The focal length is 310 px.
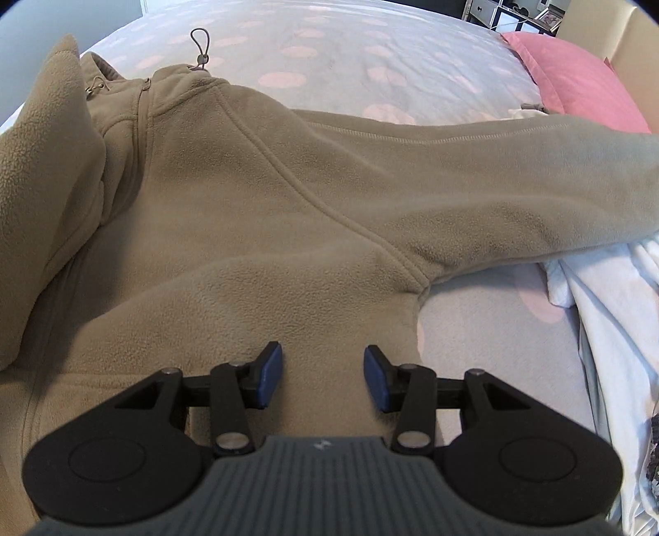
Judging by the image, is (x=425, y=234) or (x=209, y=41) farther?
(x=209, y=41)

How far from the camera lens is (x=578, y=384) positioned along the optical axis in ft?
0.686

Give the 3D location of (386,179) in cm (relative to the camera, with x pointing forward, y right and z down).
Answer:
(23.1, 4.7, -7.7)

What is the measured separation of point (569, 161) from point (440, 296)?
0.215m

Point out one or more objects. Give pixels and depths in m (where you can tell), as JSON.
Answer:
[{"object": "pink pillow", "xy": [576, 78]}, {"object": "tan fleece jacket", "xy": [255, 215], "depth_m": 0.201}, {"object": "bed", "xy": [370, 54], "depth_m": 0.500}]

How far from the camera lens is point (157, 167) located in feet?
0.658

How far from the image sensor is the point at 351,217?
0.209 meters

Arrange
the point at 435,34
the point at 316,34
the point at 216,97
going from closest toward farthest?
the point at 216,97, the point at 316,34, the point at 435,34

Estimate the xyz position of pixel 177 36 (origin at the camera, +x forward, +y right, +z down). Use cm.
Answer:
(55.8, -39.7, -64.1)

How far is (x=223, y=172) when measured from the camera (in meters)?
0.208

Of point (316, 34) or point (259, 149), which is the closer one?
point (259, 149)

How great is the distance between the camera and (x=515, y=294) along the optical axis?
0.833 ft

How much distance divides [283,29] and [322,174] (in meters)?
0.622

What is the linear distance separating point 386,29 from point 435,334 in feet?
2.659

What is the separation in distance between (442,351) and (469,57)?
2.544ft

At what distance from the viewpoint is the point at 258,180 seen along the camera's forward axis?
0.688ft

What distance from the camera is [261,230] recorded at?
0.641 feet

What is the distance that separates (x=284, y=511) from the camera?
4.1 centimetres
